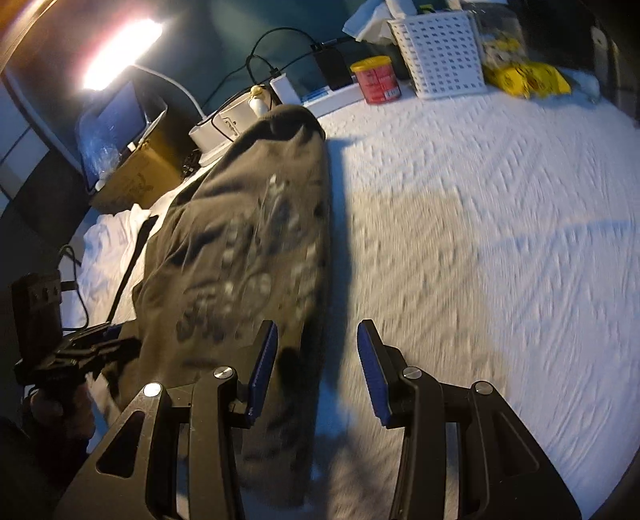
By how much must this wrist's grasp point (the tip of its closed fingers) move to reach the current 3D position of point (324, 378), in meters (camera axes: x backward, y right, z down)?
(-0.003, 0.003, 0.031)

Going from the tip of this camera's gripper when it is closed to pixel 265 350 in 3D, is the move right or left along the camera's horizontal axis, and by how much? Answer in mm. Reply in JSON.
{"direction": "left", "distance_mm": 22}

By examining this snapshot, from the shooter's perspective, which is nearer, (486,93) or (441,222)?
(441,222)

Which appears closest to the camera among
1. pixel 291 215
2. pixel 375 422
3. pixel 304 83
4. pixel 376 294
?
pixel 375 422

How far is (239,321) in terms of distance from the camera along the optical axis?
0.162 metres

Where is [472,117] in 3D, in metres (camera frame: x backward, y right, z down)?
(-0.202, 0.175, -0.162)

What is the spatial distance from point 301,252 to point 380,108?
0.249 m

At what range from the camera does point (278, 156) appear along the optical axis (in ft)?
0.810

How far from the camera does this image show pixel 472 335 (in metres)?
0.107

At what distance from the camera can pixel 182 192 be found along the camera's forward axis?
30.6 centimetres

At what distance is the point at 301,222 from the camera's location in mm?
188

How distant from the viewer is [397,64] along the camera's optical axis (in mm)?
282

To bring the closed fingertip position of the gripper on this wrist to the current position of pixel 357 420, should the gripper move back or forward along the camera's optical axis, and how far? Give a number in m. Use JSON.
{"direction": "back", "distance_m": 0.019}

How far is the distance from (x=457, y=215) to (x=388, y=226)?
0.051 m

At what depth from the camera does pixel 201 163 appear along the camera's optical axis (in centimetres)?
43.6

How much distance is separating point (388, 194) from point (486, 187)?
3.19 inches

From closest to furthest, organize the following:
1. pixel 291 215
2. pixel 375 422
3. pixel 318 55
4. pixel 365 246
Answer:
pixel 375 422 → pixel 365 246 → pixel 291 215 → pixel 318 55

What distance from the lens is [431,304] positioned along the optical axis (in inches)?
5.01

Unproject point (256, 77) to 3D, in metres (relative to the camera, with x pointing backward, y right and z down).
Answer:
(-0.356, -0.113, -0.341)

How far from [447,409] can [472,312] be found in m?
0.069

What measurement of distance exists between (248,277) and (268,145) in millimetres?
165

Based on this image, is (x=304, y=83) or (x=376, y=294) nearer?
(x=376, y=294)

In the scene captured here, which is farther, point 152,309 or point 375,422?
point 152,309

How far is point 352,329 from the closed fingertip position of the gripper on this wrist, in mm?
24

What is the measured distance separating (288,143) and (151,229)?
318 millimetres

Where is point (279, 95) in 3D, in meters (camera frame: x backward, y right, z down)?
(-0.322, -0.059, -0.261)

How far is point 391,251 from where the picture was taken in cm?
16.0
